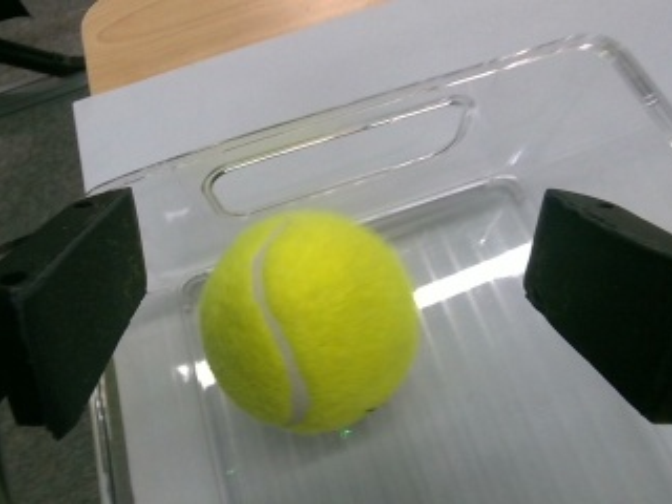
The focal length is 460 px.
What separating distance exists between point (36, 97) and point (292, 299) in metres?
1.26

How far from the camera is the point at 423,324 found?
17.4 centimetres

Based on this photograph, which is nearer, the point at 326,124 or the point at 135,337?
the point at 326,124

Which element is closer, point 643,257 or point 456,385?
point 643,257

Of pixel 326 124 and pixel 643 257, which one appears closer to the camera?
pixel 643 257

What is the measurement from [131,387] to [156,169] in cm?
9.1

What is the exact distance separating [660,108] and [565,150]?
0.08 meters

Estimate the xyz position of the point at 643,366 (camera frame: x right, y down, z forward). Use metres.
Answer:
(0.048, 0.018, 0.074)

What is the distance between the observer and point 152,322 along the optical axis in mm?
181

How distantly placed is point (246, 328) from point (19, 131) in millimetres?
1227

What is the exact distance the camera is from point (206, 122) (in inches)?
8.47

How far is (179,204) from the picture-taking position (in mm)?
152

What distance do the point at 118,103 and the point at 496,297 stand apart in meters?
0.20

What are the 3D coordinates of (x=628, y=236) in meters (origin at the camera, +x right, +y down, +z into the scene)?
(0.047, -0.003, 0.076)

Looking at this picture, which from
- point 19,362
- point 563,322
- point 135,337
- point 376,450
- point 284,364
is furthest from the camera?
point 135,337

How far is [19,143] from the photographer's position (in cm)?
103.1

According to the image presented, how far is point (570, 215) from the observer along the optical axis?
87mm

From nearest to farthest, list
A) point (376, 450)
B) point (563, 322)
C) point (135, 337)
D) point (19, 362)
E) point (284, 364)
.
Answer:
point (19, 362)
point (563, 322)
point (284, 364)
point (376, 450)
point (135, 337)

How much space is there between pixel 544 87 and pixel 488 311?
80mm

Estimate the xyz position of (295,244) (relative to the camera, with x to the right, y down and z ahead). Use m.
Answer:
(-0.011, -0.002, 0.121)

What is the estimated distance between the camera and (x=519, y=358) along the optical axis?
168mm

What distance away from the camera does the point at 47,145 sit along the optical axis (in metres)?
1.03

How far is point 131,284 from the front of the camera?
0.09m
